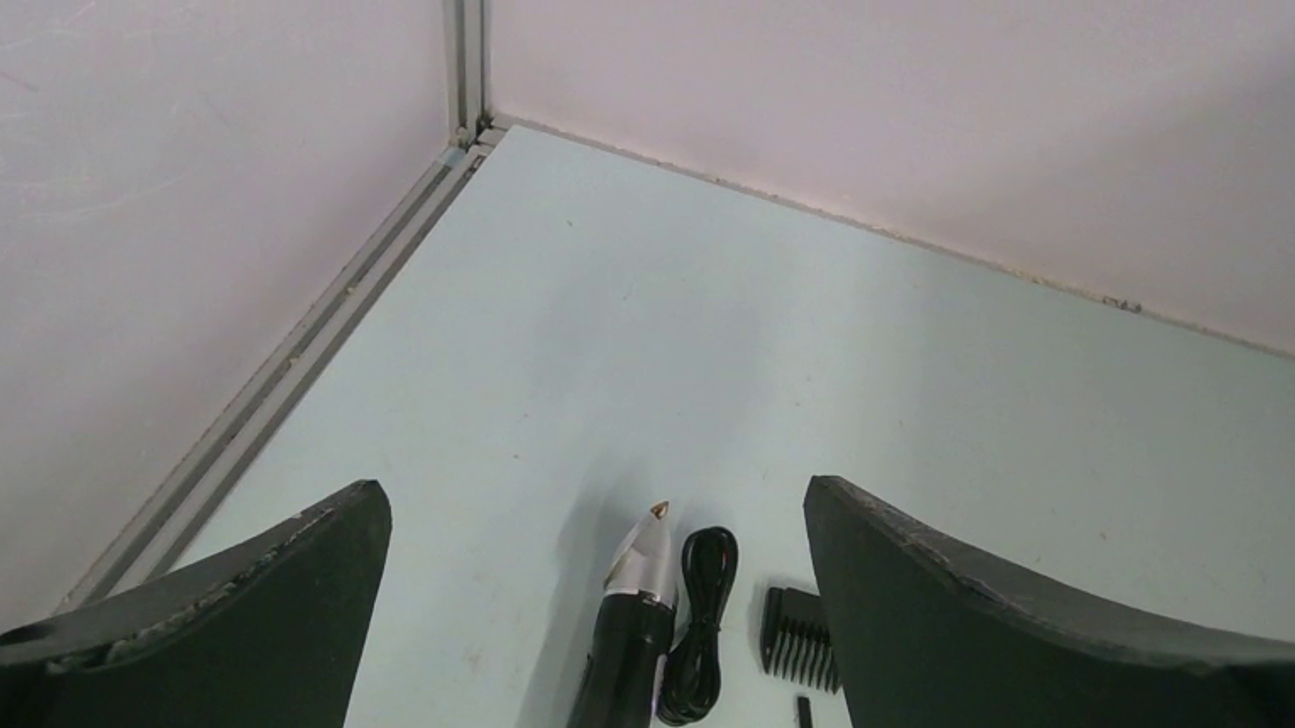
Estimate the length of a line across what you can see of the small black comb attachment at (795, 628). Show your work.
Physical span ≈ 5.1 cm
Opposite edges: (792, 588), (801, 684)
Span in pixels = √((801 − 792)² + (684 − 588)²) = 96 px
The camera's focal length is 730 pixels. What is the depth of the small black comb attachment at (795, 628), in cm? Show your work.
Distance = focal length × physical span ÷ span in pixels = 730 × 5.1 ÷ 96 = 38.8 cm
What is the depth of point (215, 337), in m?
0.479
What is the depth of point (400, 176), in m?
0.643
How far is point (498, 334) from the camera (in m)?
0.515
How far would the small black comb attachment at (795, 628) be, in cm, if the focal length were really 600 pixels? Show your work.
Distance = focal length × physical span ÷ span in pixels = 600 × 5.1 ÷ 96 = 31.9 cm
